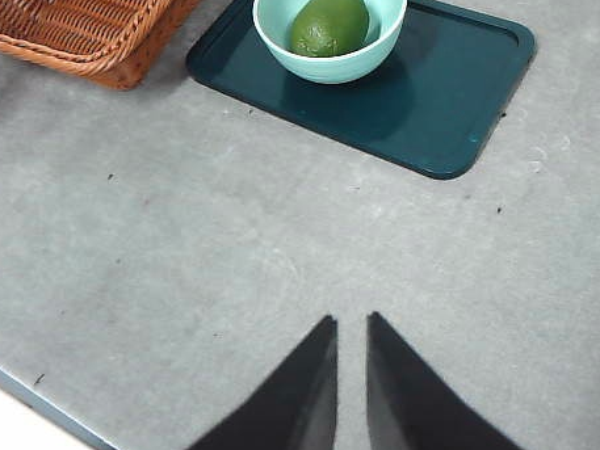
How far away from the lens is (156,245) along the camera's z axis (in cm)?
44.5

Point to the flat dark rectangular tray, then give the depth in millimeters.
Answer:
(458, 89), 459 millimeters

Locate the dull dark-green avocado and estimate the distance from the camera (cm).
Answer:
(330,22), 45.1 cm

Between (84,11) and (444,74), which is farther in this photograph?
(84,11)

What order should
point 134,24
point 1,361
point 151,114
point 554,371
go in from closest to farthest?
1. point 554,371
2. point 1,361
3. point 134,24
4. point 151,114

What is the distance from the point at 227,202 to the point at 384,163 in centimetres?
12.2

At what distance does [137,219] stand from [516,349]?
28.6cm

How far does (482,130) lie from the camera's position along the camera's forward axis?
433 millimetres

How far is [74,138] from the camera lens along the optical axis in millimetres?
511

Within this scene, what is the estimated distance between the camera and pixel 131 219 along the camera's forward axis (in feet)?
1.510

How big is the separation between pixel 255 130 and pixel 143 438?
0.238 m

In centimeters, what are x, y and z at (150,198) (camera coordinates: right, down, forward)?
(-11.4, -2.1, 46.6)

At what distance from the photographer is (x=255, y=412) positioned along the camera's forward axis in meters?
0.086

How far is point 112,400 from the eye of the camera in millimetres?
397

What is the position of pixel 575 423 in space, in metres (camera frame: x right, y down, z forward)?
(0.159, 0.114, 0.337)

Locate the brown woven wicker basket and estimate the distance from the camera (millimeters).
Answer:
(37,17), 575 millimeters

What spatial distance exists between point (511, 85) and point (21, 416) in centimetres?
41.6

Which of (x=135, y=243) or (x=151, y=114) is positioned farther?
(x=151, y=114)

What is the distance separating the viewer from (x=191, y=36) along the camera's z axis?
0.547 meters

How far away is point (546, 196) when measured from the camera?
0.406 m
